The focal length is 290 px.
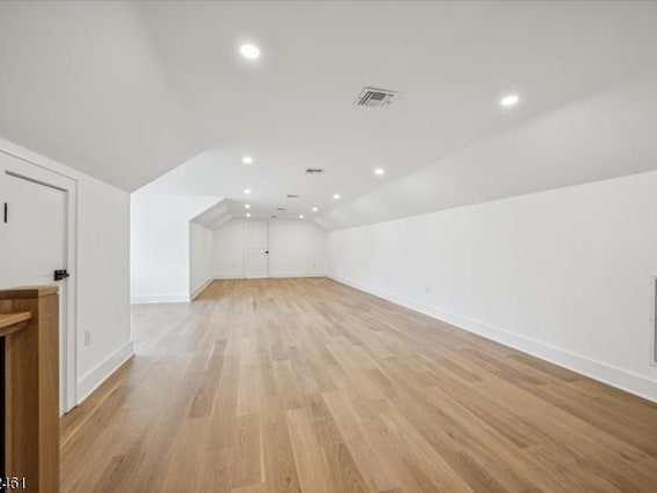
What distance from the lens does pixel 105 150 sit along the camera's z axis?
234 centimetres

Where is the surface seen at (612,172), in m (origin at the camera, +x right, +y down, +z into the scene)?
(2.43, -0.63, 2.47)

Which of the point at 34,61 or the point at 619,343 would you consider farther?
the point at 619,343

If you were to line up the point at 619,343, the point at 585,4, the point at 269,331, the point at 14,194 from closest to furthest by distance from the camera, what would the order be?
the point at 585,4 < the point at 14,194 < the point at 619,343 < the point at 269,331

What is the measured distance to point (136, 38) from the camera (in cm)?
157

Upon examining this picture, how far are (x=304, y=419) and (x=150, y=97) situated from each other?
2.48 m

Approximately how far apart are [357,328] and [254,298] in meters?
3.42

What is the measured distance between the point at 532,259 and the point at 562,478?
235 centimetres

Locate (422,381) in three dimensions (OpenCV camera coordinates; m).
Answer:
(0.83, 1.20, 2.60)

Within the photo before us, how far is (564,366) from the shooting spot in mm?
2862

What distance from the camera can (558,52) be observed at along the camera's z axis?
64.3 inches

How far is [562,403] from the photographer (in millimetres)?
2203

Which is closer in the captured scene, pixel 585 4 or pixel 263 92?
pixel 585 4

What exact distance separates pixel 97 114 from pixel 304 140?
70.1 inches

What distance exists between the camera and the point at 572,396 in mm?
2303

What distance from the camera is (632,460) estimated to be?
1.61 metres

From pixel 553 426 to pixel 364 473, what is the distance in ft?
4.44

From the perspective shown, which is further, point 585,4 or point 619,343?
point 619,343

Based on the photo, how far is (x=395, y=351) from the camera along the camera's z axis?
3.36 meters

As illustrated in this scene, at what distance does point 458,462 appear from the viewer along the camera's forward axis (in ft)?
5.32

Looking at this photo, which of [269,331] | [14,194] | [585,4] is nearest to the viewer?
[585,4]

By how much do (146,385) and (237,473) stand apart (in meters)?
1.55

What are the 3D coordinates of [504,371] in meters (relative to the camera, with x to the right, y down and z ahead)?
(1.69, 1.20, 2.79)
